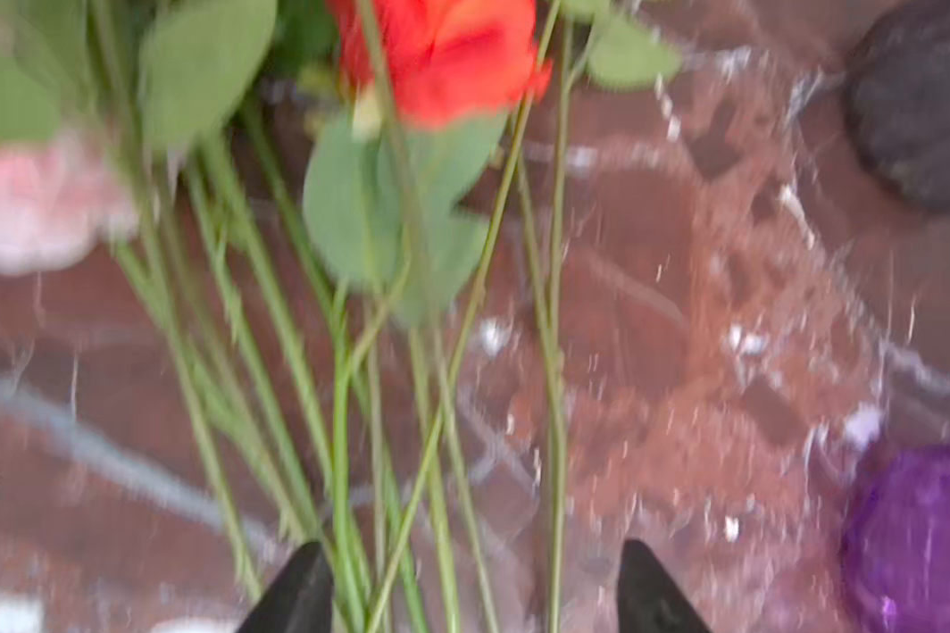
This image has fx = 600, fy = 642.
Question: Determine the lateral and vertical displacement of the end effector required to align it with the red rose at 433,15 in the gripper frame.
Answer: left by 0.9 cm, up by 6.2 cm

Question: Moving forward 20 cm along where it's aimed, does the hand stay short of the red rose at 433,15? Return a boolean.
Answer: false

